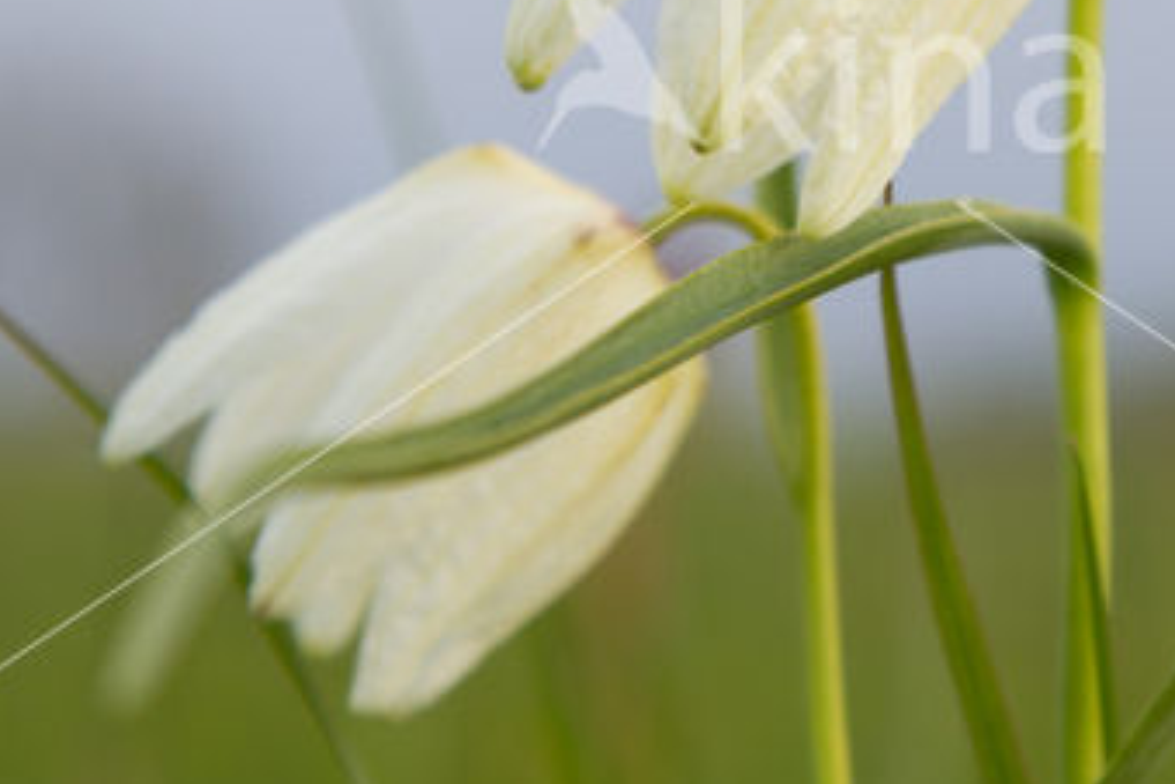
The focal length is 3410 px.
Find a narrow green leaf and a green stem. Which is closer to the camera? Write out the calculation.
Narrow green leaf: pixel (694, 327), depth ≈ 16.9 cm
Green stem: pixel (1093, 209), depth ≈ 19.9 cm
Depths: 16.9 < 19.9
Closer to the camera: narrow green leaf
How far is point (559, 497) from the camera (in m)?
0.217
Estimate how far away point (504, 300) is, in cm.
20.7
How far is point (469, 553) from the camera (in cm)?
21.8
